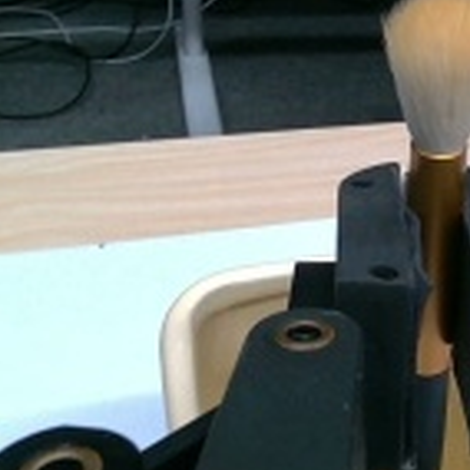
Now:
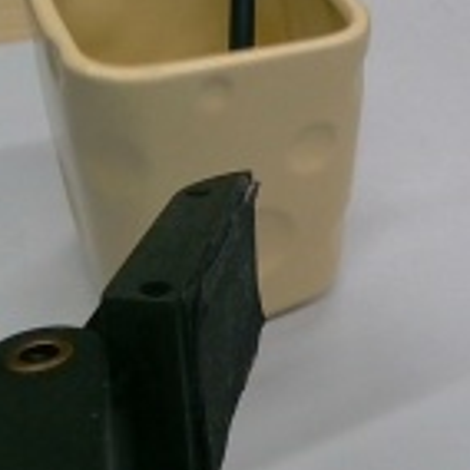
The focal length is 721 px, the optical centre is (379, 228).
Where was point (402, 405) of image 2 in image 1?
out of view
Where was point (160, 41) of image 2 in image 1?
hidden
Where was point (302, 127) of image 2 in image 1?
out of view
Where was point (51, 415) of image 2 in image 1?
on the gripper
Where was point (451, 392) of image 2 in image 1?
out of view
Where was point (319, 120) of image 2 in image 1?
out of view
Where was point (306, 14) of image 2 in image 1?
out of view
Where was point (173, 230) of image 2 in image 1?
on the gripper
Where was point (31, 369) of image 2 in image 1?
on the gripper
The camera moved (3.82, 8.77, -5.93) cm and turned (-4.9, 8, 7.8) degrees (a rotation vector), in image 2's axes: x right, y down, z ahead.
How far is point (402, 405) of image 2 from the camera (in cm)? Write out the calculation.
In image 1: out of view, so can't triangulate
Estimated depth: about 23.4 cm
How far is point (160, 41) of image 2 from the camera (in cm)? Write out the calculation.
In image 1: hidden, so can't triangulate
Estimated depth: about 24.1 cm
